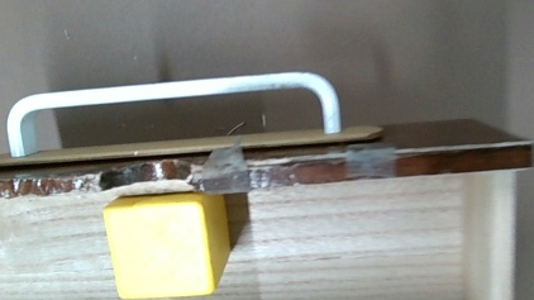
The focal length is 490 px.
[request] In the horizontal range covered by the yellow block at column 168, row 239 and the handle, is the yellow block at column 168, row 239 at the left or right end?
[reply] right
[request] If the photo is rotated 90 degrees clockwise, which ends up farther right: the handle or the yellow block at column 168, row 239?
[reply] the handle
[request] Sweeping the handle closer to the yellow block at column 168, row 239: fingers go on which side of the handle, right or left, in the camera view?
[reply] left
